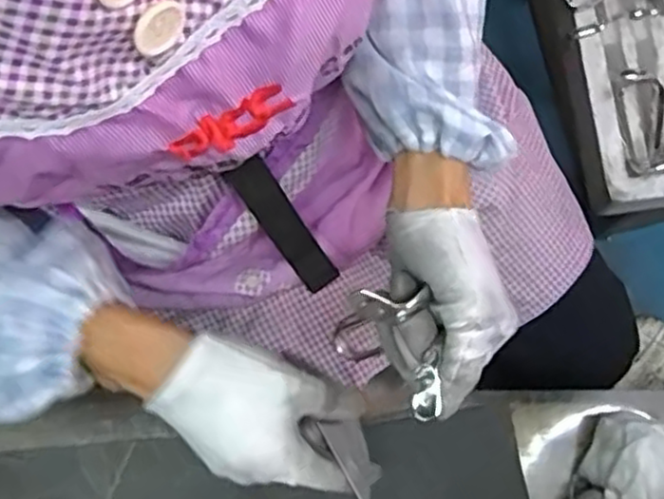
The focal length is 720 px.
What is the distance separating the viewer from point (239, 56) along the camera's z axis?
0.907 ft

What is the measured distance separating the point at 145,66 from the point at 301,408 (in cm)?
21.7

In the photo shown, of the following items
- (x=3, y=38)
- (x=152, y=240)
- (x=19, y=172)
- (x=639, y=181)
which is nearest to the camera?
(x=3, y=38)

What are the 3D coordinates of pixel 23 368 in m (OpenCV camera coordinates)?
(-0.144, 0.055, 0.367)

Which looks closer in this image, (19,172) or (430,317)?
(19,172)

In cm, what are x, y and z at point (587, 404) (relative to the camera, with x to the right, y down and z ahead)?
(17.4, 10.5, 48.3)

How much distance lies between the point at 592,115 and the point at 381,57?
1.477 feet

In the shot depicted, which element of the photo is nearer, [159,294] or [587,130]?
[159,294]

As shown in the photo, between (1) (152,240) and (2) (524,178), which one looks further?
(2) (524,178)

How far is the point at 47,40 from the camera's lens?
0.22 meters

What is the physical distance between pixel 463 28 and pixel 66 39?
0.22 metres

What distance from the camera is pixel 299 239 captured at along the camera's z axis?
0.49 meters

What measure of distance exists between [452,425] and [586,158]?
39.6 cm

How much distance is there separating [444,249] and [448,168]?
4.6cm

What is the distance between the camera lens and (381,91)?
37.8 centimetres

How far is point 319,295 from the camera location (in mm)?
581

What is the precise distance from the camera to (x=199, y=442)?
395 mm

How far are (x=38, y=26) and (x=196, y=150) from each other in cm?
10.8

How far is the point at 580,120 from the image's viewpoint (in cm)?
76.7

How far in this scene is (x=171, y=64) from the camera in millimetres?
261

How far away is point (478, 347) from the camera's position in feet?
1.18

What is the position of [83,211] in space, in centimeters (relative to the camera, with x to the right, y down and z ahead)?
(-14.9, -2.4, 46.0)

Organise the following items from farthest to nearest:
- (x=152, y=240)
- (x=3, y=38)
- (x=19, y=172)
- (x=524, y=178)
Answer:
(x=524, y=178) > (x=152, y=240) > (x=19, y=172) > (x=3, y=38)
